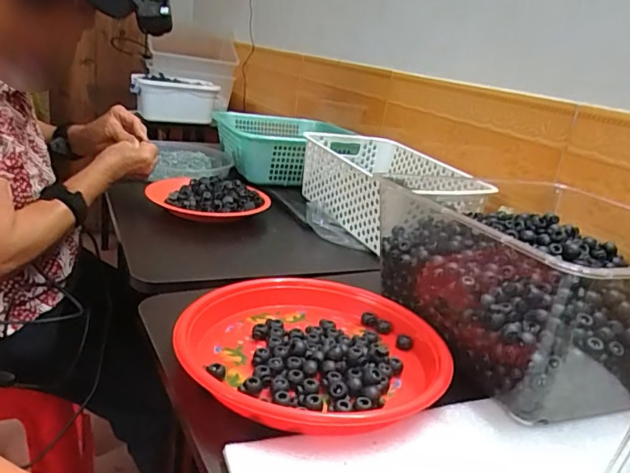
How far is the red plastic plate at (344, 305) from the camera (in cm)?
46.6
